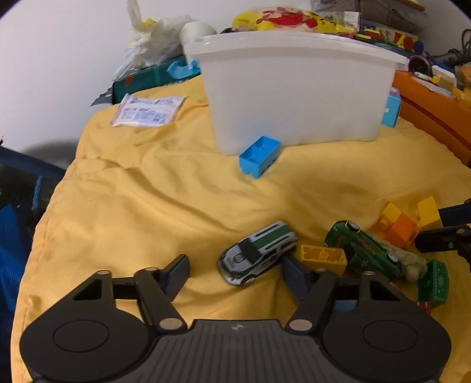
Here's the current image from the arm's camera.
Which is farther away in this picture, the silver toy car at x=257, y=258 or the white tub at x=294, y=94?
The white tub
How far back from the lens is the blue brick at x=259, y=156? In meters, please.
0.224 meters
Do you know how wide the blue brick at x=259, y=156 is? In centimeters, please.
3.0 centimeters
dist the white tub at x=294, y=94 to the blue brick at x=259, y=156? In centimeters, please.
7.9 centimeters
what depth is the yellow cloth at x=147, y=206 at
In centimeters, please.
19.6 centimeters
